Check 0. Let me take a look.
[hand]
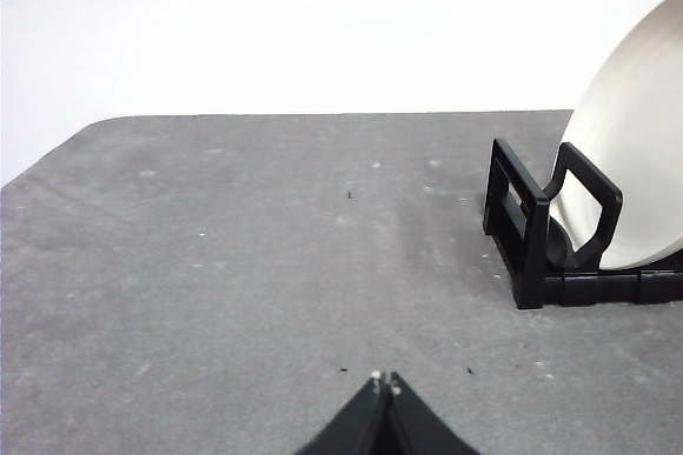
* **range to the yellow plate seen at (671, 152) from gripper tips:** 325 mm.
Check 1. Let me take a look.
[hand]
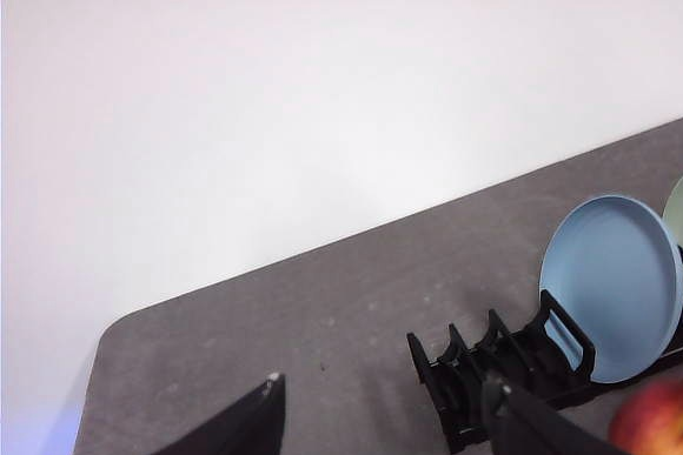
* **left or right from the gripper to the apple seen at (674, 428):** Right.
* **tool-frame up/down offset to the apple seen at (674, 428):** Down 161 mm.
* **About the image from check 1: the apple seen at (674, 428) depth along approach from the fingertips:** 209 mm.
